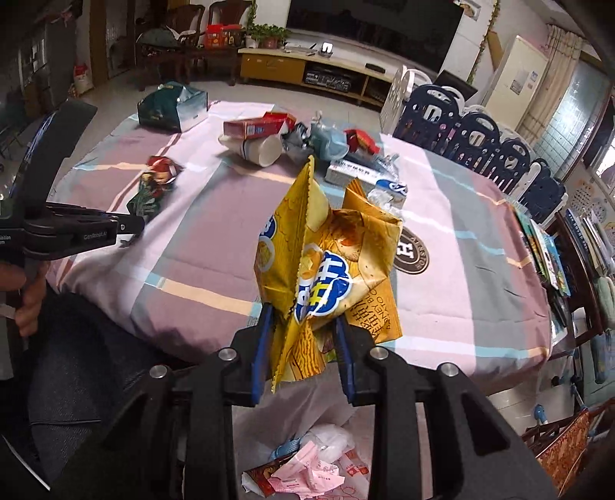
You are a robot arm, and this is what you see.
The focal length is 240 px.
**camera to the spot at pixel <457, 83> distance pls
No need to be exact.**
around 162 centimeters

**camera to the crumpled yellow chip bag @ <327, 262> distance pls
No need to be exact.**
around 11 centimeters

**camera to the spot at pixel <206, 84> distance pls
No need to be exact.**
around 183 centimeters

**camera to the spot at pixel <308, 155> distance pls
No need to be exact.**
around 35 centimeters

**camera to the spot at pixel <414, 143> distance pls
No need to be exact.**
around 135 centimeters

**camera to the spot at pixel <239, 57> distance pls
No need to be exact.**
around 164 centimeters

